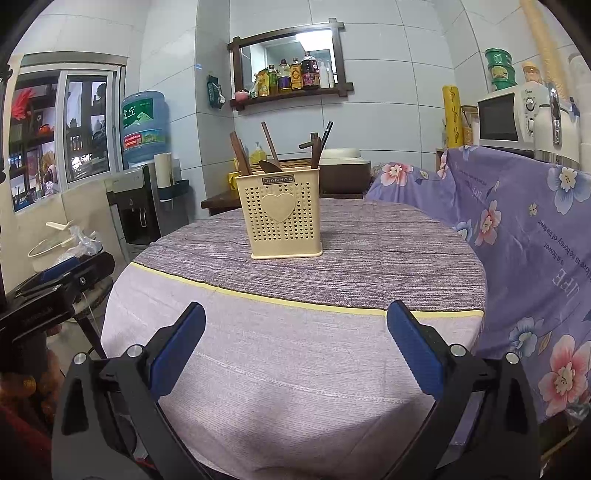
| Euclidean the surface at (x=185, y=321)–the surface at (x=222, y=240) | 0.460 metres |
| more distant of the surface at (x=210, y=92) / the surface at (x=283, y=130) | the surface at (x=283, y=130) |
| the surface at (x=222, y=240) depth beyond the surface at (x=428, y=317) | 0.303 metres |
| depth at the surface at (x=185, y=321) | 0.086 metres |
| lens-to-surface at (x=256, y=91) distance | 1.155 metres |
| the surface at (x=397, y=140) range from camera | 1.162 metres |
